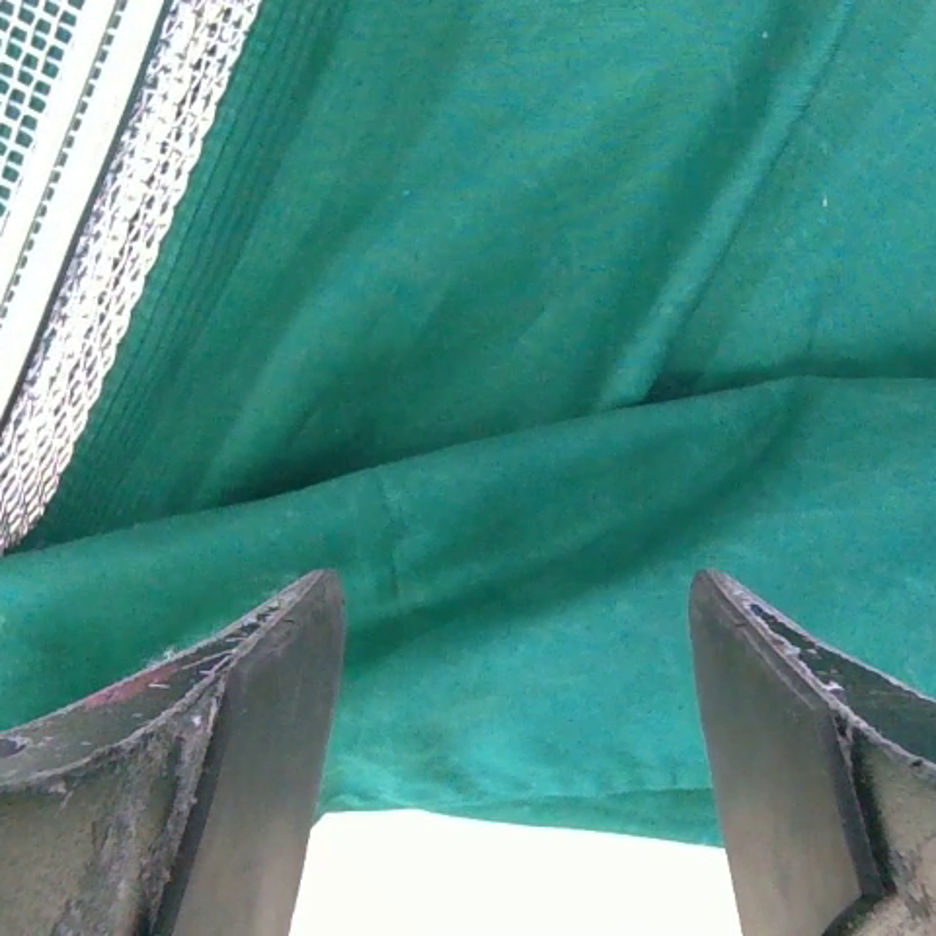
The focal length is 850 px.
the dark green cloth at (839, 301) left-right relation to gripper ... Right
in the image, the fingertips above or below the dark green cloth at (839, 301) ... Below
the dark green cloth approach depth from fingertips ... 116 millimetres
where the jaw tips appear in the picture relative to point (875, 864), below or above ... Above
